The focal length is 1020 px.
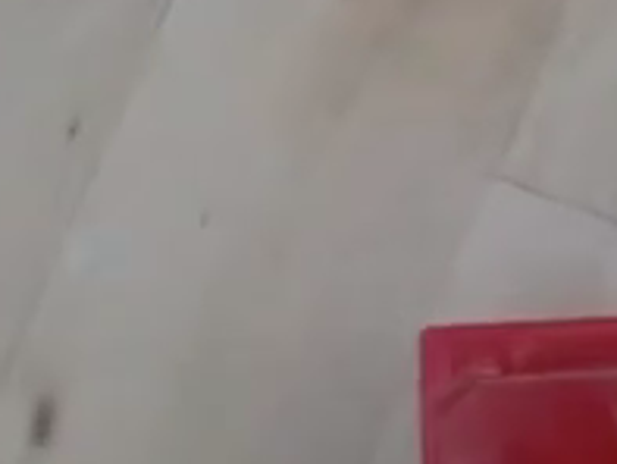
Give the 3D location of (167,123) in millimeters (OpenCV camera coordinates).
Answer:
(-16, -12, 126)

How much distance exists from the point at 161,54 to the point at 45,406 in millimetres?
43

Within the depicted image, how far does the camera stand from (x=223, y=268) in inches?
4.74

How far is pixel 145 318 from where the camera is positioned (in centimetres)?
12.2

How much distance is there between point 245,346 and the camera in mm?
118

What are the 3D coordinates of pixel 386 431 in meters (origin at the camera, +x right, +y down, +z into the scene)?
(0.009, 0.022, 0.110)

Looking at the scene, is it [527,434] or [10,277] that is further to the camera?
[10,277]

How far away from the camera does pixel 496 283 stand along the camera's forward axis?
0.360 feet

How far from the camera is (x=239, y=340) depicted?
0.118m

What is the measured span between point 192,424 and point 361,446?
2.0cm

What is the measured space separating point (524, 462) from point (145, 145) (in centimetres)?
6.3

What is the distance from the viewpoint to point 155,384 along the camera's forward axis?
0.120 m

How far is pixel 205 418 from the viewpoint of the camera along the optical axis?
0.117 metres

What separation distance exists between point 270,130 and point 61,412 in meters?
0.041

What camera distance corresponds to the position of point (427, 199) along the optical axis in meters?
0.114

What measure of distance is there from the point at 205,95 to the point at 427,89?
26 millimetres

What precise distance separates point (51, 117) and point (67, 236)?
0.015 meters

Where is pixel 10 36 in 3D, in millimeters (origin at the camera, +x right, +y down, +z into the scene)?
(-35, -23, 135)

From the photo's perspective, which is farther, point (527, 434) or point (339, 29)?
point (339, 29)

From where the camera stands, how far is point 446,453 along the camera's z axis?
0.087 metres
